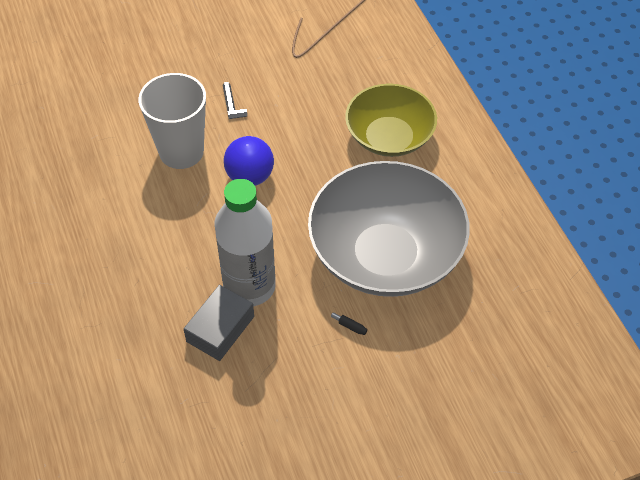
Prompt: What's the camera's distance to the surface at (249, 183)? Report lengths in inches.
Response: 36.7 inches

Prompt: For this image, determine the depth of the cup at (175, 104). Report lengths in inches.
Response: 44.8 inches

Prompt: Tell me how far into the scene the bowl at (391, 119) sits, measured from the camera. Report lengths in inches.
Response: 46.8 inches

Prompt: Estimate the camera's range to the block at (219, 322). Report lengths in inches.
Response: 39.4 inches

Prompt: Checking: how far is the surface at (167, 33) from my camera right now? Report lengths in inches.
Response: 50.3 inches

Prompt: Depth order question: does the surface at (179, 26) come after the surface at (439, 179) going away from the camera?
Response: yes

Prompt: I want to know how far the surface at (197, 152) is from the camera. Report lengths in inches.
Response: 44.8 inches

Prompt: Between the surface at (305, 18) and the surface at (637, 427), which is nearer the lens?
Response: the surface at (637, 427)

